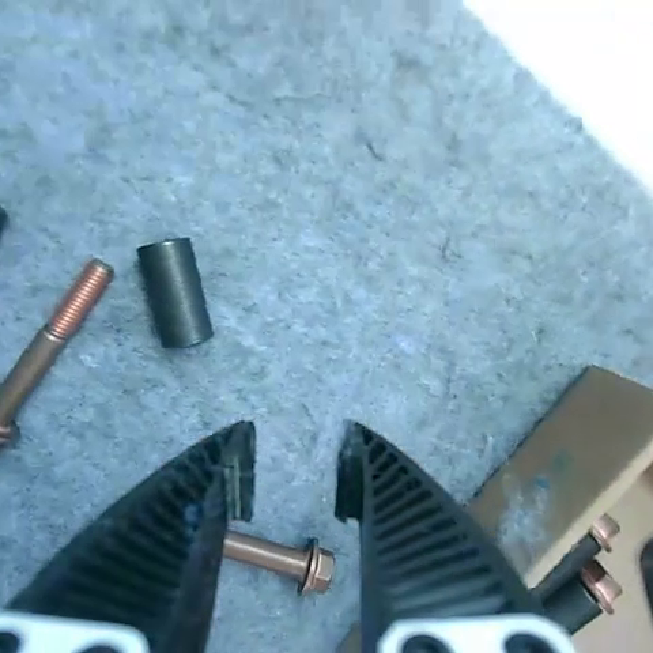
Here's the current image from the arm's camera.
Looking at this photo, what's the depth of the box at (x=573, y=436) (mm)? Maybe 206 mm.
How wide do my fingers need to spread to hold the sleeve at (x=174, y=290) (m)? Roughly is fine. Something like 0.02 m.
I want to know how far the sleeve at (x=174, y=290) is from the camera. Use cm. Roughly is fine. Estimated at 20 cm.
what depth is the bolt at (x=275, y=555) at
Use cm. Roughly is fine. 22 cm or so.
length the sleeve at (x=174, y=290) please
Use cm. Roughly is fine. Roughly 4 cm at its longest.
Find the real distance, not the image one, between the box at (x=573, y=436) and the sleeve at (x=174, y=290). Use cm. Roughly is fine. About 14 cm.
